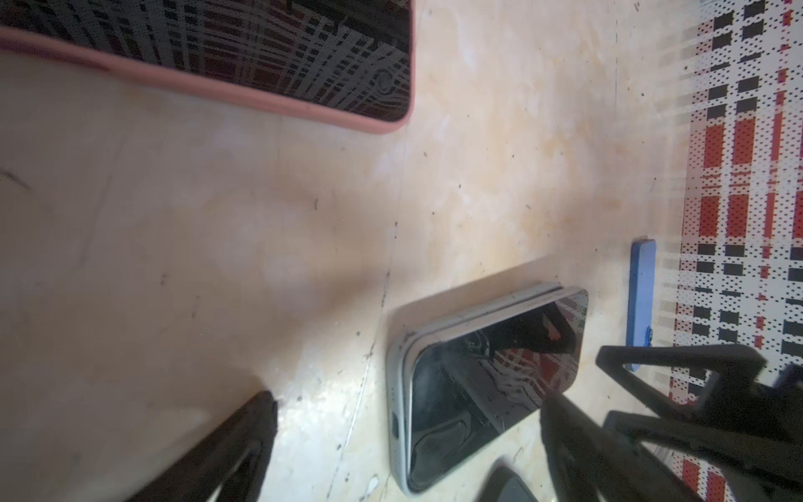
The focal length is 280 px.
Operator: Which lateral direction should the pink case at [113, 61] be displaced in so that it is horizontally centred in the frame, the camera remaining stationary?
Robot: right
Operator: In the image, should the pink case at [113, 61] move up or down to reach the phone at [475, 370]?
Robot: down
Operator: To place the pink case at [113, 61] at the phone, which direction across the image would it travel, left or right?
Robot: right
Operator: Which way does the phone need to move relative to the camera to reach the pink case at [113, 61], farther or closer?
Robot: closer
